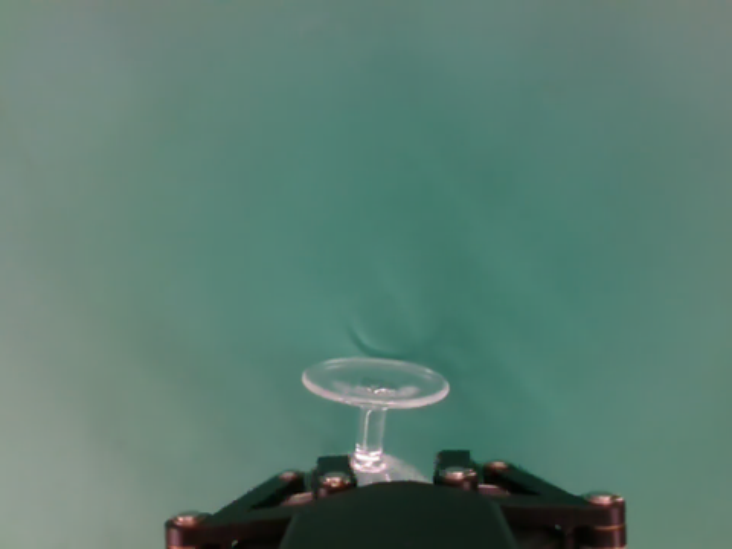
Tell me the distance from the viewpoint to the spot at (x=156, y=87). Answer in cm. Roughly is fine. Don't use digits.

thirty-three centimetres

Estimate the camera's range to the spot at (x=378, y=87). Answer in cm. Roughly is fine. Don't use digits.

thirty-two centimetres

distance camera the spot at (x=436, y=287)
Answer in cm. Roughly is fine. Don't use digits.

thirty-four centimetres

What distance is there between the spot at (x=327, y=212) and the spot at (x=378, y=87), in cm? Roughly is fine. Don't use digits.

six centimetres

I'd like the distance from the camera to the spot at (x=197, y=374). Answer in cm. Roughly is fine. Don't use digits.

thirty-six centimetres

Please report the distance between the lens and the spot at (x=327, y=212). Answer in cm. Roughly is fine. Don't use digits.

thirty-four centimetres

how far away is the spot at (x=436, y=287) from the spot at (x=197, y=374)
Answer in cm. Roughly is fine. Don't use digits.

thirteen centimetres

